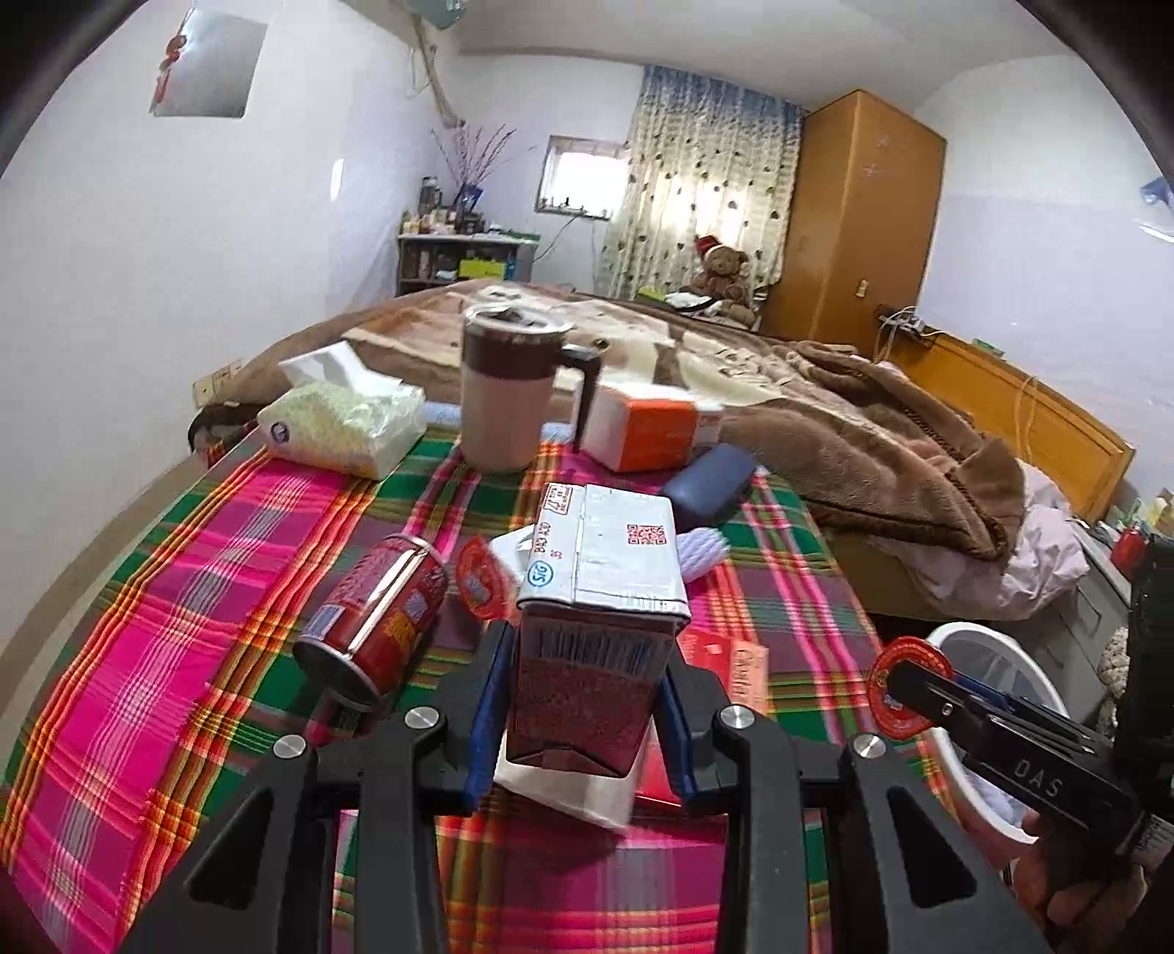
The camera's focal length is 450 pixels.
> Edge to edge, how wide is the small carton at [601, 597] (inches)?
1.2 inches
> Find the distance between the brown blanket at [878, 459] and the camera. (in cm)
67.7 centimeters
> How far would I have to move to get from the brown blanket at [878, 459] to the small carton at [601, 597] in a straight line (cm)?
80.0 centimeters
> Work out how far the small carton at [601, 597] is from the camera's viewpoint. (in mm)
84 millimeters
